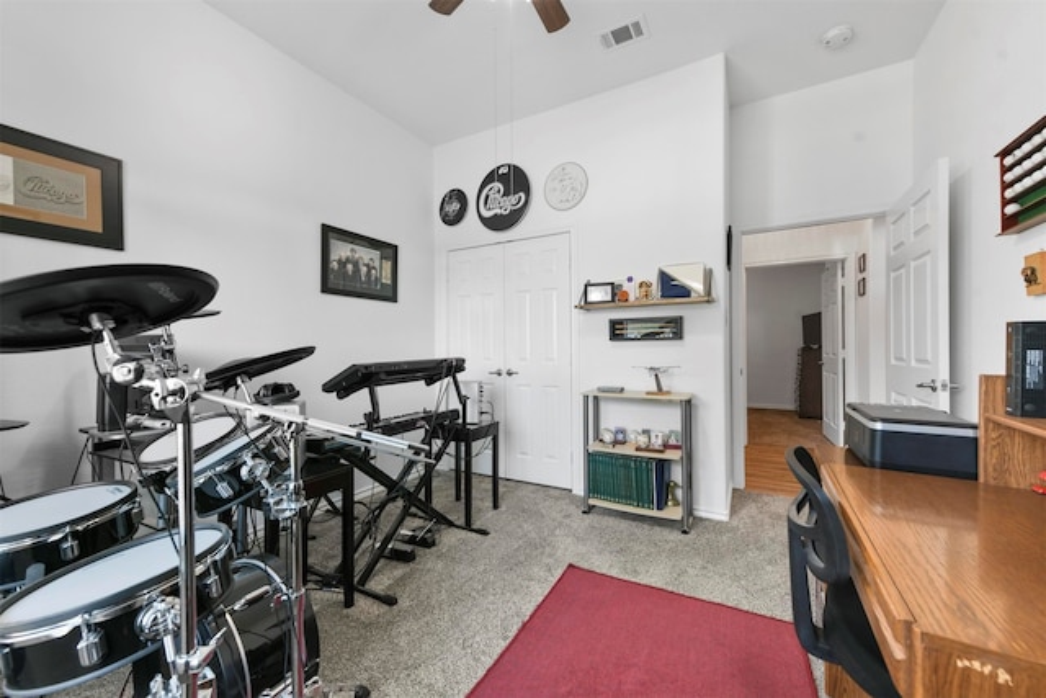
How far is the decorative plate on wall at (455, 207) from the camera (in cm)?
384.8
